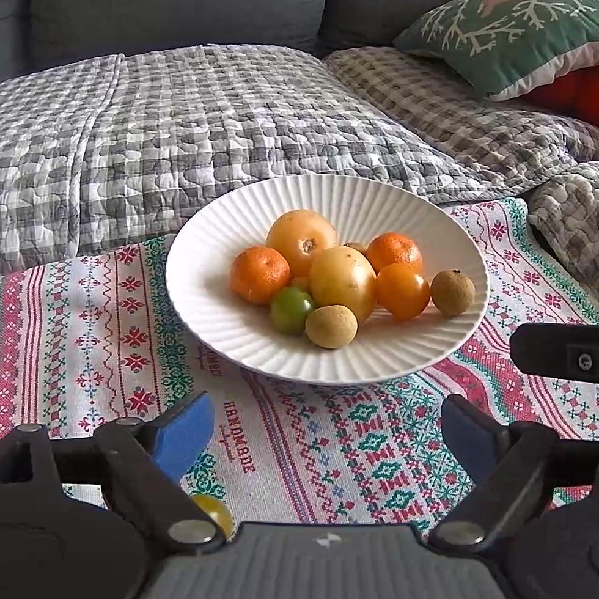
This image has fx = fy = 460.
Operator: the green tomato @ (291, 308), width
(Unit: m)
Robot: About 0.023 meters.
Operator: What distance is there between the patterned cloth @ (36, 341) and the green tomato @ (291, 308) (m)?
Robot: Looks like 0.178 meters.
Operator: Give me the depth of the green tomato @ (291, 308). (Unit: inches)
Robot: Roughly 10.4 inches.
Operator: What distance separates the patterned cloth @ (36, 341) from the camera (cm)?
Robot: Somewhere near 26.3 centimeters.
